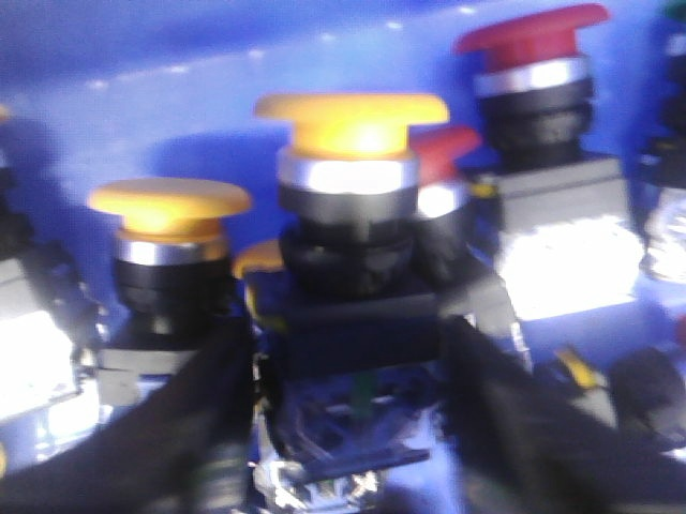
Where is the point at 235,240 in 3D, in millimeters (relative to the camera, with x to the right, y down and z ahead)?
(-32, 2, 157)

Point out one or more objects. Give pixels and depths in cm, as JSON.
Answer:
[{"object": "red button", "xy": [534, 36], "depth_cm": 12.8}, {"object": "yellow button", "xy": [352, 118], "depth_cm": 9.0}]

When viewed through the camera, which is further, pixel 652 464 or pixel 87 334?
pixel 87 334

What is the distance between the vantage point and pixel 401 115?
92 mm

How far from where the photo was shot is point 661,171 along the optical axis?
14.1cm

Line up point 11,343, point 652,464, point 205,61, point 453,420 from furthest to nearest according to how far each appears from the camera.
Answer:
1. point 205,61
2. point 11,343
3. point 453,420
4. point 652,464

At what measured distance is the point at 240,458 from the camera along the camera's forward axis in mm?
97

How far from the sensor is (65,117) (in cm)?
15.3

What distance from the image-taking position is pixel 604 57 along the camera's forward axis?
0.514ft

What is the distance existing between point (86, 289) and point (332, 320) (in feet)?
0.290

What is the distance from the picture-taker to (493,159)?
15.6 cm

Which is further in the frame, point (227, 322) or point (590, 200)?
point (590, 200)

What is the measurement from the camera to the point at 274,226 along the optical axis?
6.23 inches

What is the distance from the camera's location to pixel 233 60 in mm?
154

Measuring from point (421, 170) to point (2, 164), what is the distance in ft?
0.396

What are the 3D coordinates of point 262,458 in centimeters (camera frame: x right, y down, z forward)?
(-1.8, 5.0, 11.7)

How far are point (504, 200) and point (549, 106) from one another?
0.084 ft

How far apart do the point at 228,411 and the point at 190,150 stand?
0.088 m
